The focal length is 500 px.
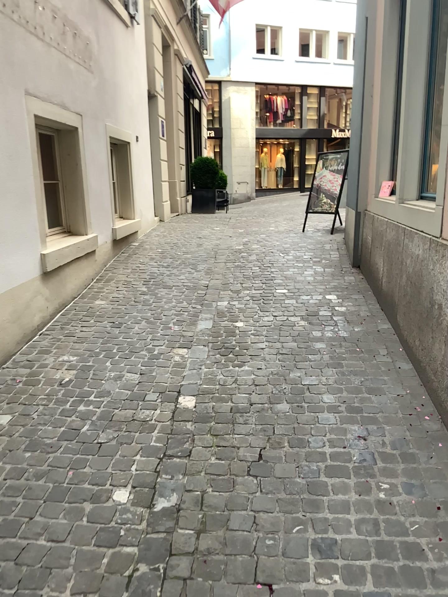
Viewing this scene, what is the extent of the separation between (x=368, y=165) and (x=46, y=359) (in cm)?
343

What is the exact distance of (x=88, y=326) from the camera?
390cm

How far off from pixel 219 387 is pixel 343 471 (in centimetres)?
98

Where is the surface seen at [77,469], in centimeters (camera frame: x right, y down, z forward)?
(-67, 81, 228)

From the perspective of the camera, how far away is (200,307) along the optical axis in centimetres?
430

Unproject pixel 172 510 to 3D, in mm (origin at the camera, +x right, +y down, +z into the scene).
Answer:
(-206, 895, 2029)

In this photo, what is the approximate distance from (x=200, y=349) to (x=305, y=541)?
1.78m

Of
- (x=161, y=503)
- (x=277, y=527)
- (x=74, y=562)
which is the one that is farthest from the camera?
(x=161, y=503)

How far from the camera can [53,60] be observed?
14.3 ft

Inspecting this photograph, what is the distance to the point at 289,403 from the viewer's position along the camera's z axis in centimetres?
276

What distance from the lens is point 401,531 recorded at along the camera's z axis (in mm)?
1856

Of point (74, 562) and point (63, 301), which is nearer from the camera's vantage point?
point (74, 562)

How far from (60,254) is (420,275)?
2.88 metres

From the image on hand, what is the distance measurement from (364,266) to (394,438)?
110 inches

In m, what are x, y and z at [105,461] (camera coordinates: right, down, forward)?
(-0.56, 0.80, 2.33)

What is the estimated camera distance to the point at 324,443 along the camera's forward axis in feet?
7.87

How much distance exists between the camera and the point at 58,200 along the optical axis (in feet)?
15.5

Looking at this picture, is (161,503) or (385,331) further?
(385,331)

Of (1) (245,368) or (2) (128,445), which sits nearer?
(2) (128,445)

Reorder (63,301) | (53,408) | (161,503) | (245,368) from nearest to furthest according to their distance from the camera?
(161,503) → (53,408) → (245,368) → (63,301)

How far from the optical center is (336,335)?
11.8 ft

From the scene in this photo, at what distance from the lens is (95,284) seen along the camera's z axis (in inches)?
194

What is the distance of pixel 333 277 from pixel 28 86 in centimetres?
317
